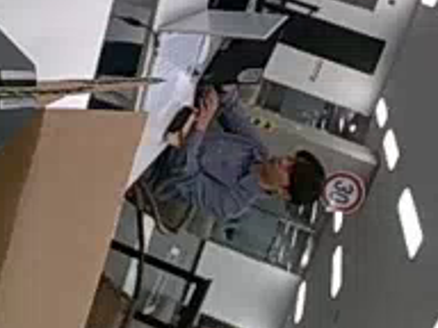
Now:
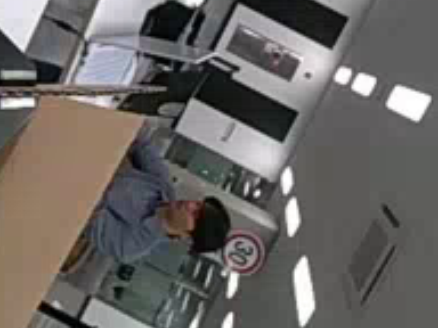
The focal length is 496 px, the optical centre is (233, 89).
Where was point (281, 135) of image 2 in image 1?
[371, 67]
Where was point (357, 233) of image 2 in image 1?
out of view
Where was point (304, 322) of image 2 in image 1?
[413, 253]
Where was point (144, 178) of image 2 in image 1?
[235, 140]
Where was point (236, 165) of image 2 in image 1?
[327, 103]
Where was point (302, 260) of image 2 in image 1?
[405, 192]
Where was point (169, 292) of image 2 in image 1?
[278, 230]
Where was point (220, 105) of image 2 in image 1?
[305, 46]
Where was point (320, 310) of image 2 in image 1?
[429, 241]
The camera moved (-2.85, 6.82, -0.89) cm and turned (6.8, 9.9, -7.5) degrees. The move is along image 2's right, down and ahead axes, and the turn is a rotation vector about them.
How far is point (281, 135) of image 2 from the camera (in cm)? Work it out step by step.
In image 1: (371, 67)
Lens distortion: small
Without the rotation = (371, 67) rotated by (-6.8, -9.9, 7.5) degrees = (280, 138)
Shift in y = 138 - 135 = 3 px, too small to triangulate
Depth by eye ≈ 1094.5 cm
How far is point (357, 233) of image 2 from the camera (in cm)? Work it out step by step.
In image 1: out of view, so can't triangulate
Depth by eye ≈ 490.4 cm
